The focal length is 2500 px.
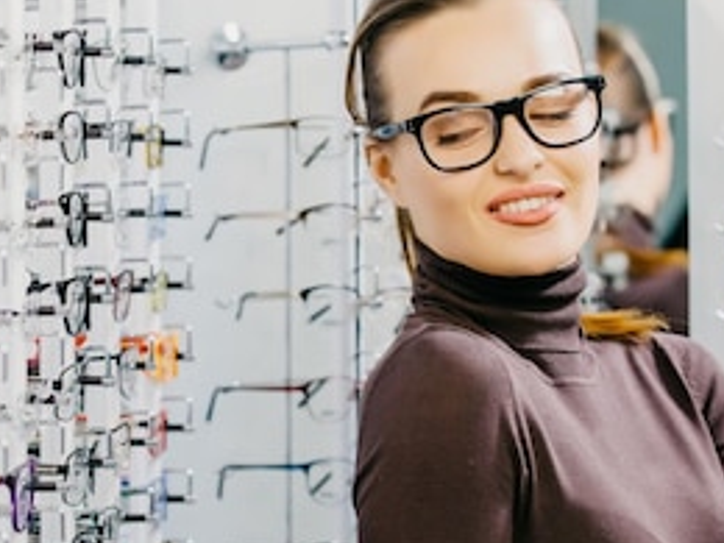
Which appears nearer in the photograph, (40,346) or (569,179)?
(569,179)

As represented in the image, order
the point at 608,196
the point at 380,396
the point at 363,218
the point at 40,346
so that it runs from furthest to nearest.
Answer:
the point at 608,196
the point at 363,218
the point at 40,346
the point at 380,396

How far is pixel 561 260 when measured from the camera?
2.10m

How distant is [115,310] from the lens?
3457 mm

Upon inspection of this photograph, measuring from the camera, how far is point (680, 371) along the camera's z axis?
2239 millimetres

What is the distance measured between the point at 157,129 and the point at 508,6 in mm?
1518

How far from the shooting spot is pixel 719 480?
2.16 meters

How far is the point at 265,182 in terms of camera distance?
4.32 metres

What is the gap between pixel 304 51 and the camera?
432 centimetres

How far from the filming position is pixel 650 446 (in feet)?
6.94

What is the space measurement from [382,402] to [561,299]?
0.24 metres

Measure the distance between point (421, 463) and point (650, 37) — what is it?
422cm

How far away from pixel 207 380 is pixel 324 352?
213mm

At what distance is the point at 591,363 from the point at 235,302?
2231mm

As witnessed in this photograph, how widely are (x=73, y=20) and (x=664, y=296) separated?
2547 millimetres

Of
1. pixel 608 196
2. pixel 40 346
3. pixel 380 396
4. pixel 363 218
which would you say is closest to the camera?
pixel 380 396

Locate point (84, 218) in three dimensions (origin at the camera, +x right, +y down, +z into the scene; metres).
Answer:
(-0.37, -0.07, 3.35)

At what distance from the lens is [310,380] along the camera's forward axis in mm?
4284

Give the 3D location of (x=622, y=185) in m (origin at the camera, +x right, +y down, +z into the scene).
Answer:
(0.60, -0.20, 5.78)

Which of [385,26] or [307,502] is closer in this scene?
[385,26]

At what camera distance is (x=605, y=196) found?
5615mm

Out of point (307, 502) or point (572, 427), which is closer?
point (572, 427)

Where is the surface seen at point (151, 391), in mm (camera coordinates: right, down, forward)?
(-313, 178, 3701)
